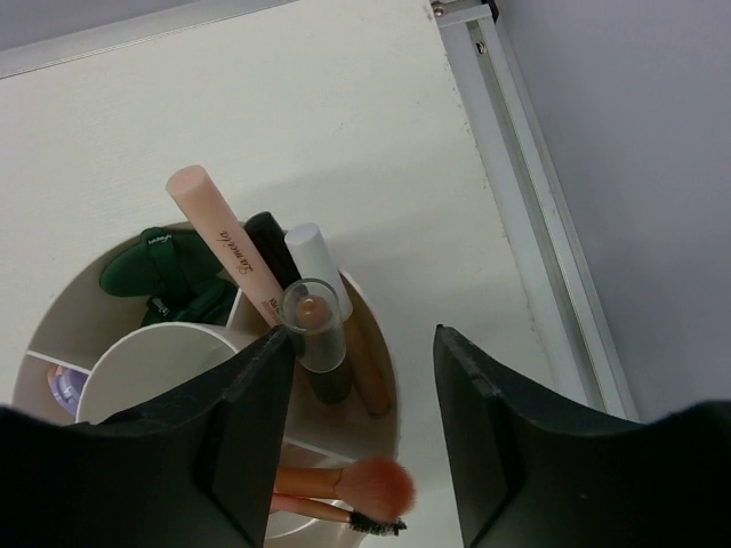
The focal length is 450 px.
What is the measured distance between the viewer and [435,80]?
28.3 cm

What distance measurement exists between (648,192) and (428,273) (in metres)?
0.121

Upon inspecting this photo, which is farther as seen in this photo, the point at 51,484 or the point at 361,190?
the point at 361,190

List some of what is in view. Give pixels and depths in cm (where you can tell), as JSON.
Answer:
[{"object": "clear-capped bottle", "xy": [313, 324]}, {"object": "bowl", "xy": [63, 299], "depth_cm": 17.0}, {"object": "pink tube", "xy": [226, 243], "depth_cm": 14.0}, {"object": "white-capped stick", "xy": [312, 254], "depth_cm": 15.6}, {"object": "metal rail", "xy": [531, 194], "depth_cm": 28.7}]

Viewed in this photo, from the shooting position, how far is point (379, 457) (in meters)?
0.149

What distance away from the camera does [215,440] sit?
7.7 cm

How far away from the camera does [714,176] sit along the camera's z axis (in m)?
0.189

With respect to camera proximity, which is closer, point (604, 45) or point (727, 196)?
point (727, 196)

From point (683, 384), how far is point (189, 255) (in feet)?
0.840

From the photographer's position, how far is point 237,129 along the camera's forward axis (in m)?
0.282

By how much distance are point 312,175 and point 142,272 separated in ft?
0.414

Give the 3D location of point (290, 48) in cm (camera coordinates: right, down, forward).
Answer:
(-4.6, -14.5, 29.0)

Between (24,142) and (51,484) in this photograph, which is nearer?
(51,484)

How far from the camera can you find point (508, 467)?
7.1cm

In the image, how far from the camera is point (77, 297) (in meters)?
0.172

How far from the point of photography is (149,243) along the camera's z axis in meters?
0.174

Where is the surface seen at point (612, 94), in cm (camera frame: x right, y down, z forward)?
(13.4, -9.5, 23.8)

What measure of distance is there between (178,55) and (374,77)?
130 millimetres
